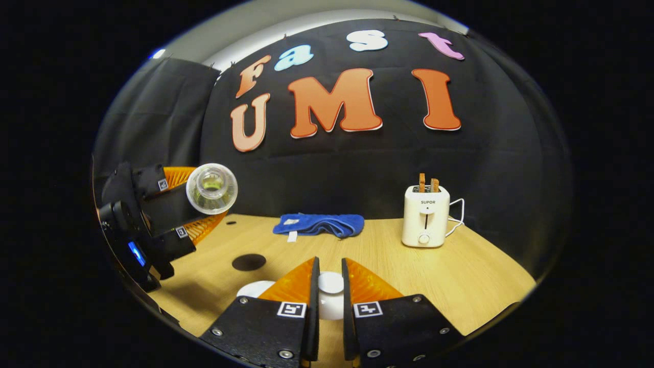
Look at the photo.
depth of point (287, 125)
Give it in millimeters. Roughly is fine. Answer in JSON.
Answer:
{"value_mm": 627}
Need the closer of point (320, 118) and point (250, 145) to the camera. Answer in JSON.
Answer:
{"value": "point (320, 118)"}
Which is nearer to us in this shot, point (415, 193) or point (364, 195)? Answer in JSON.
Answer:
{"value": "point (415, 193)"}
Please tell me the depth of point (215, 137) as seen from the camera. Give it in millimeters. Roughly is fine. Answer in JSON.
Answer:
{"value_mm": 792}
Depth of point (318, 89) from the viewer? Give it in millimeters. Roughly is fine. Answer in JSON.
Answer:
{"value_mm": 544}
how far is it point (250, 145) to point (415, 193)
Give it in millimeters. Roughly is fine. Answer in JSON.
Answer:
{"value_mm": 737}
